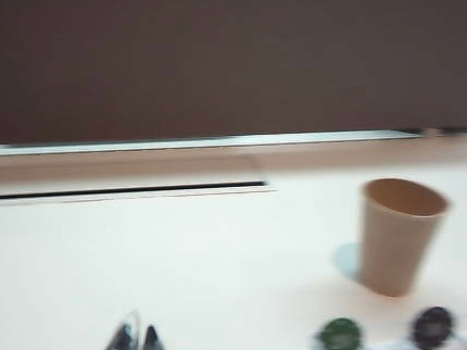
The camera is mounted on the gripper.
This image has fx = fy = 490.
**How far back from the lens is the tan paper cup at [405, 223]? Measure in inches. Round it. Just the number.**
17

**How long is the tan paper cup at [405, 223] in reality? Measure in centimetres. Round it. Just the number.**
11

